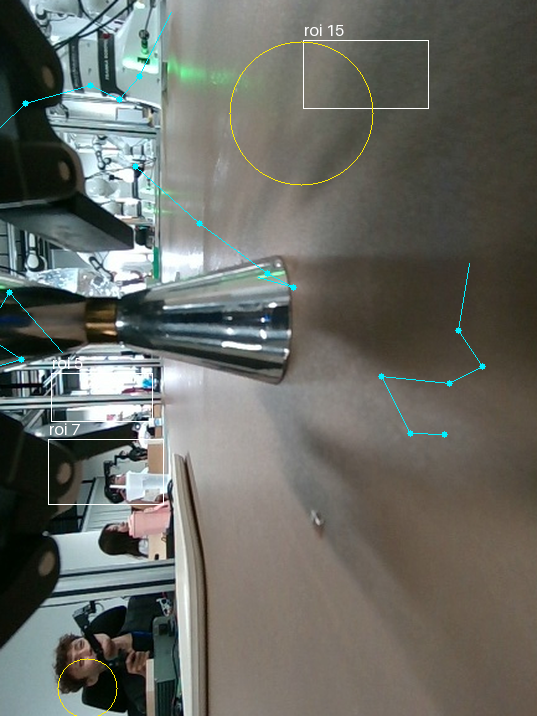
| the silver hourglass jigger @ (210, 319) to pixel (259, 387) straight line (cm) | 5 |
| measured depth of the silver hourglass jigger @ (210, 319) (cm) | 13 |
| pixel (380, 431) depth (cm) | 9 |
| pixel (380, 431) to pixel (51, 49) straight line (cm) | 11 |
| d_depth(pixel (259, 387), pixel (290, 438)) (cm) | 4 |
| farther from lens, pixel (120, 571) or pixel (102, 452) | pixel (120, 571) |
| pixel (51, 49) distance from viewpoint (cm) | 11 |
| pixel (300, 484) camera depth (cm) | 13 |
